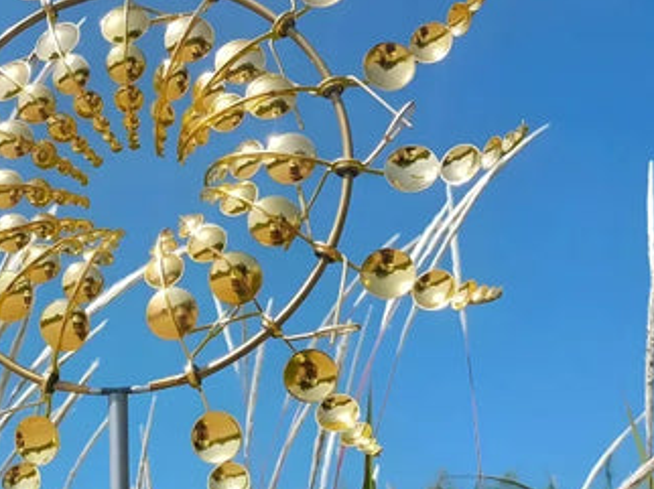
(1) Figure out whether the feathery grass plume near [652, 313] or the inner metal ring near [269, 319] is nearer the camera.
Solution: the inner metal ring
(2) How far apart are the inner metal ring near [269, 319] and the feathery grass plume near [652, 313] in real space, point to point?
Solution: 0.274 m
